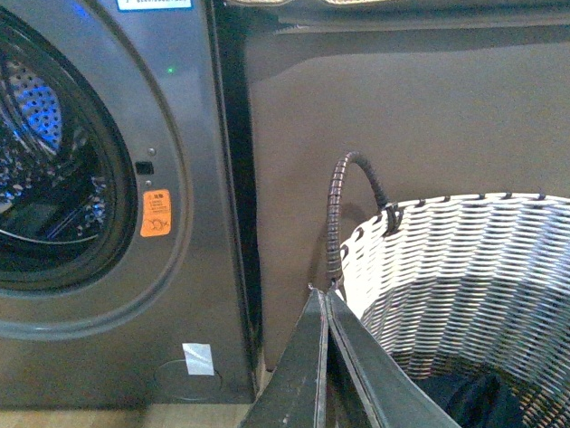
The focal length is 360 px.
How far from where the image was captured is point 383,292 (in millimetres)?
429

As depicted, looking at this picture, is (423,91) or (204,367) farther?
(204,367)

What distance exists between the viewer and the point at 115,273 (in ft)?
1.560

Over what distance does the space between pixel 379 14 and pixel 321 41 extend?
0.184ft

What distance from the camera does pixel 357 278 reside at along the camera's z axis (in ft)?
1.160

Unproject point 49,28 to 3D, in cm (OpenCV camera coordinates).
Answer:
(-21.4, -16.9, 32.6)

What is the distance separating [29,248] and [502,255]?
674 millimetres

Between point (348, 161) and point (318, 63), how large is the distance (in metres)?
0.122

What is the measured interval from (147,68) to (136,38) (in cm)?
2.6

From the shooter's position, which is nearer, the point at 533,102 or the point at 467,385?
the point at 533,102

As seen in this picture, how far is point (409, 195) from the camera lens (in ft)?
1.394

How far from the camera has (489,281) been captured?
46.5cm

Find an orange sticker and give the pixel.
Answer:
(156, 214)

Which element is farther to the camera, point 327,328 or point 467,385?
point 467,385

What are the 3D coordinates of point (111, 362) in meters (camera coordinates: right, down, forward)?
(-0.033, 0.029, 0.068)

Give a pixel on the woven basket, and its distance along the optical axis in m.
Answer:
[464,260], 0.449 m

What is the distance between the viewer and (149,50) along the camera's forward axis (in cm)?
33.1

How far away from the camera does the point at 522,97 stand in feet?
1.200

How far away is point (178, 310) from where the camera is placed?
0.501 m
